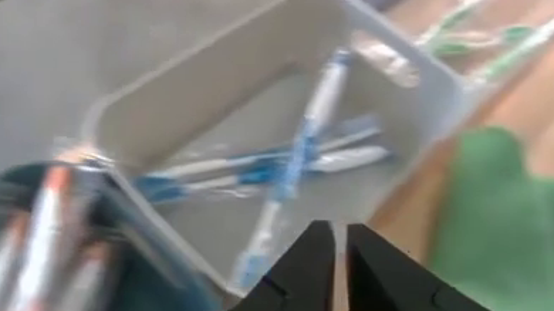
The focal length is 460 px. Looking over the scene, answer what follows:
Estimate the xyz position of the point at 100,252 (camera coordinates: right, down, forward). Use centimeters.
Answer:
(-8.9, 4.9, 23.4)

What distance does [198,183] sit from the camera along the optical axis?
30.1 centimetres

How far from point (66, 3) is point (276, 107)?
4.951ft

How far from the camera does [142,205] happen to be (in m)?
0.22

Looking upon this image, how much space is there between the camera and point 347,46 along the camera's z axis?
1.103 feet

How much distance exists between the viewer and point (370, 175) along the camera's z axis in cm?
33.2

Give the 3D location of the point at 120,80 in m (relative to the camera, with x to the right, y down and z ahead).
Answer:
(-0.482, -0.231, 1.444)

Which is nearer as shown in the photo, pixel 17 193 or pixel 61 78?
pixel 17 193

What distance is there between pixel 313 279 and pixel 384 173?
0.881ft

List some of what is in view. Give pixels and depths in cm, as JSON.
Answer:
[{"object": "white bin", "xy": [174, 91], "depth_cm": 28.5}]

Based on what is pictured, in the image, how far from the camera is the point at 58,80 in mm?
1414

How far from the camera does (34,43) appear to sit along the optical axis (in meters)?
1.48

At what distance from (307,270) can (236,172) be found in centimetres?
23.5

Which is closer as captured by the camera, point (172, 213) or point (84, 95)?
point (172, 213)

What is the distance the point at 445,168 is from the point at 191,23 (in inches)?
55.83

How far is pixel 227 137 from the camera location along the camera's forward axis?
337 mm

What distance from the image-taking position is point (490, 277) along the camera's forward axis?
0.29m
